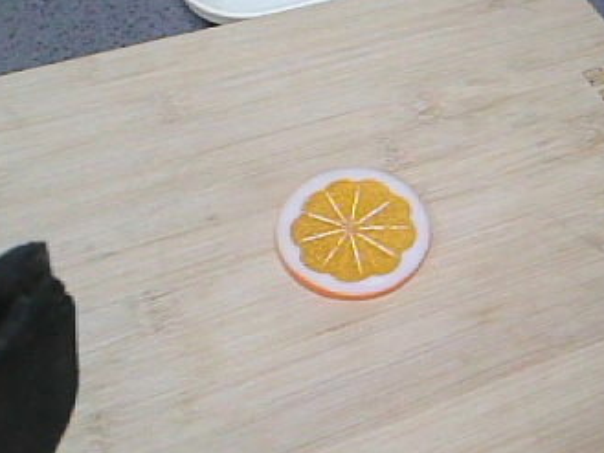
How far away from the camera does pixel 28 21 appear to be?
1.433 feet

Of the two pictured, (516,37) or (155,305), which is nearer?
(155,305)

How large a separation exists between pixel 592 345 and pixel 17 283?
0.822 feet

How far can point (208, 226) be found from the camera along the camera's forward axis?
13.50 inches

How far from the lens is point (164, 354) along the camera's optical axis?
312mm

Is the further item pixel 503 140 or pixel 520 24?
pixel 520 24

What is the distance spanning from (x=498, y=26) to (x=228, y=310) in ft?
0.619

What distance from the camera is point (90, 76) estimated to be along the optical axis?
39.1 centimetres

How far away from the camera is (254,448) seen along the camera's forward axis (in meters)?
0.292

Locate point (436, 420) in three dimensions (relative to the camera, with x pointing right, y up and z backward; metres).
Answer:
(0.043, -0.062, -0.295)

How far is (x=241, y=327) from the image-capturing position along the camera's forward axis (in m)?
0.317

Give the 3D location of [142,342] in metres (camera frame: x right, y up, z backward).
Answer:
(-0.053, -0.038, -0.315)

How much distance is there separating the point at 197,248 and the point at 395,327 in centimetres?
7.8

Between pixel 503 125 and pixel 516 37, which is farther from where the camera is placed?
pixel 516 37

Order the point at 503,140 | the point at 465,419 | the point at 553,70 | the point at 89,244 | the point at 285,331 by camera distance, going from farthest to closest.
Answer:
1. the point at 553,70
2. the point at 503,140
3. the point at 89,244
4. the point at 285,331
5. the point at 465,419

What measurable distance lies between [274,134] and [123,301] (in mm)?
92

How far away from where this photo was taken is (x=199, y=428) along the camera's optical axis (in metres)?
0.297

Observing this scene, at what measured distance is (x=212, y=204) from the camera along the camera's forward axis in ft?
1.144

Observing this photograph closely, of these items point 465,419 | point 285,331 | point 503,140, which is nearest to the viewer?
point 465,419

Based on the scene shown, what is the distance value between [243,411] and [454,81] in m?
0.171

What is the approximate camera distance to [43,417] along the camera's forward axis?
10.2cm

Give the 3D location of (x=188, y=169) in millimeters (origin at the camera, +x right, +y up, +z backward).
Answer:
(-44, 23, -359)

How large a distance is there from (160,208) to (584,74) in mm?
191
